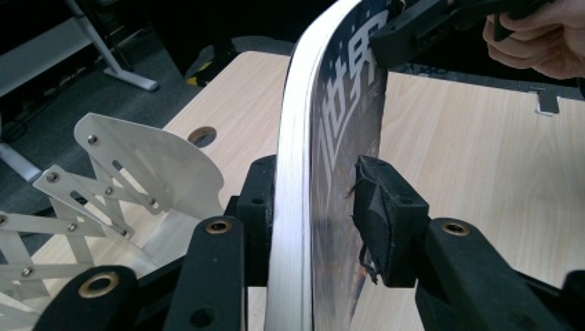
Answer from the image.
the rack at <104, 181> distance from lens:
12.1 in
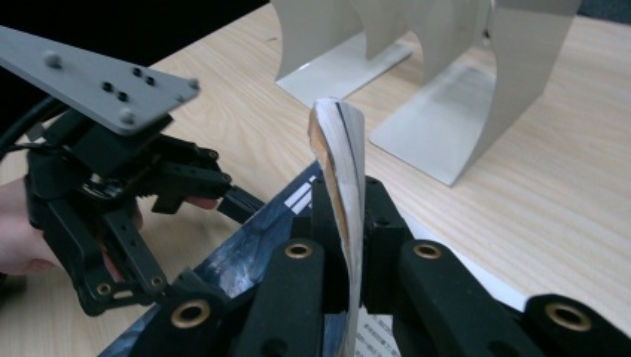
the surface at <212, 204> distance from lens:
9.4 in
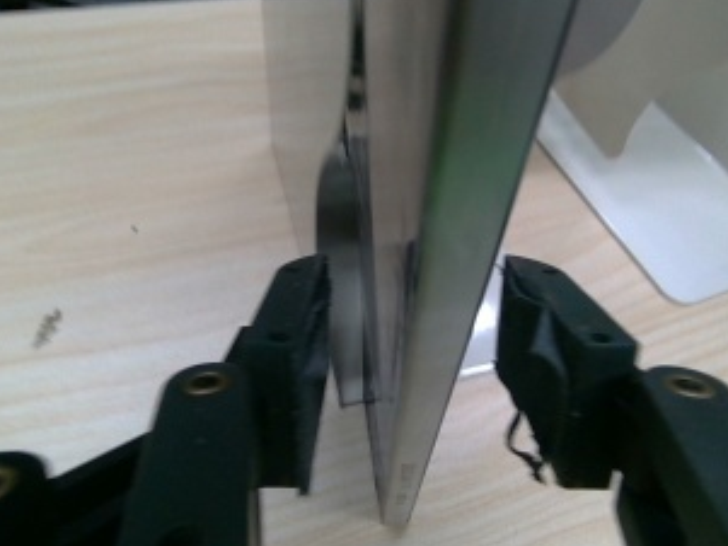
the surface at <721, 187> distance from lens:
10.2 in
